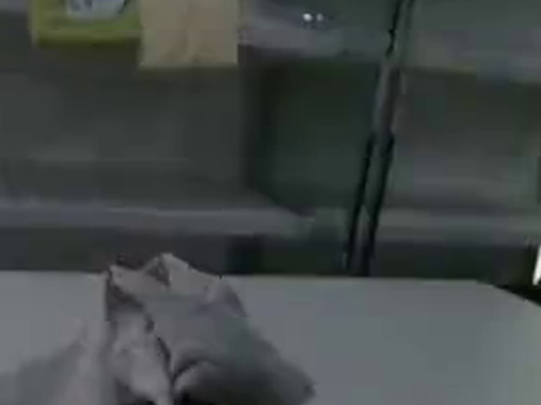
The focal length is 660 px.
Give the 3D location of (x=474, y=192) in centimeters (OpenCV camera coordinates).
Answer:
(56.5, -2.4, 206.1)

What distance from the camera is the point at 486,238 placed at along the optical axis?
5.398 ft

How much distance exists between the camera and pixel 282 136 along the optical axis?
5.220 ft

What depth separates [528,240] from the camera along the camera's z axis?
1.710 m

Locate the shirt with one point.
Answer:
[176,340]

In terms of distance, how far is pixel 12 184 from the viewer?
123.9 centimetres

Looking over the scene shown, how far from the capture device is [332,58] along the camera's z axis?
1.373 metres

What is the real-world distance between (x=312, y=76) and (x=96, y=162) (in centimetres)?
53.1

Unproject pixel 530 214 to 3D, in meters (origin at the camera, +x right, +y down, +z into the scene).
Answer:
(0.668, 0.037, 1.930)

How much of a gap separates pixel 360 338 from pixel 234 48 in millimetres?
758

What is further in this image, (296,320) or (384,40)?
(384,40)

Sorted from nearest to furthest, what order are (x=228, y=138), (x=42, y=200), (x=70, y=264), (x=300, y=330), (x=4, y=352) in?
(x=4, y=352)
(x=300, y=330)
(x=42, y=200)
(x=70, y=264)
(x=228, y=138)

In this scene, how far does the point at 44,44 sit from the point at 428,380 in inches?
32.58

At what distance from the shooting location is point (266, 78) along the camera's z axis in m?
1.625

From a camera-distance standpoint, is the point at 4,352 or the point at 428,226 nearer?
the point at 4,352

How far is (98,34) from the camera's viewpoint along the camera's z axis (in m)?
1.096

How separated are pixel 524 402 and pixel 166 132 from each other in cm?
119.2

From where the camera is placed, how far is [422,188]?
77.40 inches
